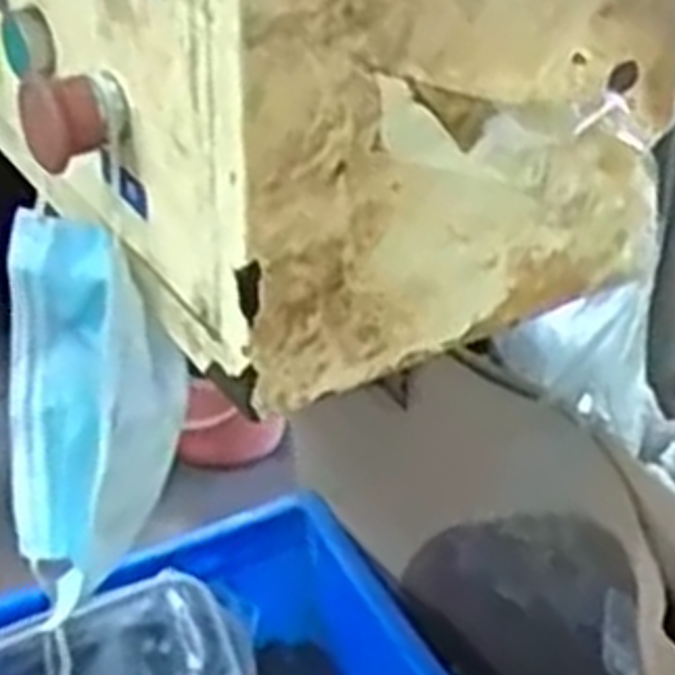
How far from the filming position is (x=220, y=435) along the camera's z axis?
1925 millimetres

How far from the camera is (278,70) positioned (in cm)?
48.0

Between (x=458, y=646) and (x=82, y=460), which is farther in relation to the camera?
(x=458, y=646)

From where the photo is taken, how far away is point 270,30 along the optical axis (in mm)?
471

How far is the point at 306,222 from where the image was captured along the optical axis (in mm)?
517

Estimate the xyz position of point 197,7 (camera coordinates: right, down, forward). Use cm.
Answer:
(-4.6, -10.8, 49.1)

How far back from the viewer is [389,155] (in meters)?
0.52

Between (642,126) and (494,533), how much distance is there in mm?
256

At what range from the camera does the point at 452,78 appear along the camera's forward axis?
52.3 centimetres

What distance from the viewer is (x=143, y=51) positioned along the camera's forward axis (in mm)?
539

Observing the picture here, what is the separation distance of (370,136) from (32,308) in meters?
0.20

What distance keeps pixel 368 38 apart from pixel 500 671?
1.436ft

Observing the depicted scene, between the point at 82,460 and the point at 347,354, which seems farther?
the point at 82,460

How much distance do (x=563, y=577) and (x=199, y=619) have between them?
23.3 cm

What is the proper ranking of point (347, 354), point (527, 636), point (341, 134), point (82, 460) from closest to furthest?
1. point (341, 134)
2. point (347, 354)
3. point (82, 460)
4. point (527, 636)

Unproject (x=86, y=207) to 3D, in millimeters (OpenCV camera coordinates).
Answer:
(-99, -52, 609)

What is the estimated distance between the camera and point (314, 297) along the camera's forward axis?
539 mm

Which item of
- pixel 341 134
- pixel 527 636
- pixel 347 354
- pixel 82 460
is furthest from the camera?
pixel 527 636

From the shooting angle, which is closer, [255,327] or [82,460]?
[255,327]

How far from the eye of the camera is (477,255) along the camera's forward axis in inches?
22.57

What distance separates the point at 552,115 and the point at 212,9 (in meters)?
0.14

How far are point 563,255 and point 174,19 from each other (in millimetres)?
189

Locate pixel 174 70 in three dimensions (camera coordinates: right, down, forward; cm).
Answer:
(-5.6, -9.2, 52.3)
